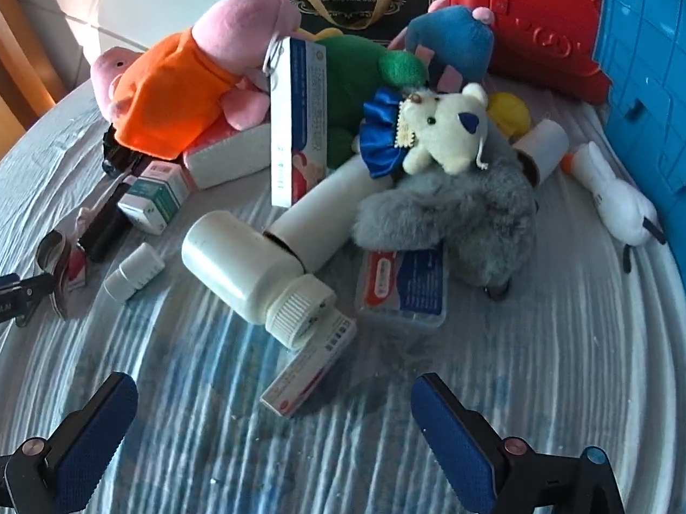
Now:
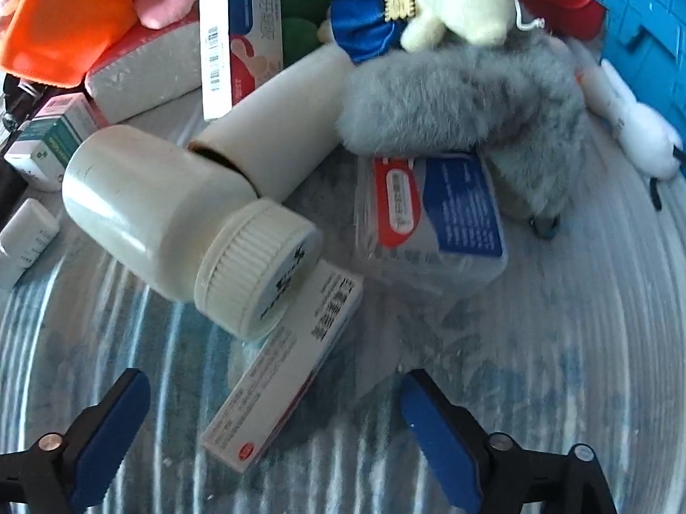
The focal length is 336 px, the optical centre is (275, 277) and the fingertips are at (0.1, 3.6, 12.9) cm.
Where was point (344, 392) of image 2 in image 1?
[342, 384]
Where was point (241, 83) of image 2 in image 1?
[298, 185]
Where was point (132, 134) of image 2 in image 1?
[231, 221]
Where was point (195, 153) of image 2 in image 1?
[268, 238]
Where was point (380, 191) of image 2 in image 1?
[372, 271]
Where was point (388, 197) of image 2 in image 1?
[376, 275]
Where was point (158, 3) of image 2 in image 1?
[240, 110]
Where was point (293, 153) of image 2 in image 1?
[327, 240]
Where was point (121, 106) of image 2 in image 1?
[208, 177]
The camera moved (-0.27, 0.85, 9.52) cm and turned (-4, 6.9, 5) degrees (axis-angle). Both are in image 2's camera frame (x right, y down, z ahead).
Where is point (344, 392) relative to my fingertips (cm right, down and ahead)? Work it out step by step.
In image 1: (342, 384)
Lens distortion: small
Corrected for the turn = (342, 384) rotated by (4, -6.9, -5) degrees = (308, 353)
Shift in y = 353 − 392 = -39 px
Pixels from centre = 353 − 277 = 76 px
Depth = (focal length × move down − pixels from centre × move ahead) / shift = (336 × 0.85 − 76 × 9.52) / (-39) = (285.6 − 723.52) / (-39) = -437.92 / (-39) = 11.2 cm
Right of the camera ≈ 2.4 cm
Down from the camera ≈ 4.1 cm
From the fingertips = (right, down, depth) − fingertips = (2.4, 4.1, 11.2) − (0.1, 3.6, 12.9) = (2.3, 0.5, -1.7) cm
Would the fingertips close on that exact spot? maybe
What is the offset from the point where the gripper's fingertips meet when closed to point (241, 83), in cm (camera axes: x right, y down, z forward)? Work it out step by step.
In image 1: (298, 185)
Lens distortion: too large to triangulate
Estimated depth ≈ 14.1 cm
Right of the camera ≈ -1.6 cm
Down from the camera ≈ -9.3 cm
From the fingertips = (right, down, depth) − fingertips = (-1.6, -9.3, 14.1) − (0.1, 3.6, 12.9) = (-1.7, -12.9, 1.2) cm
Would the fingertips close on that exact spot? no
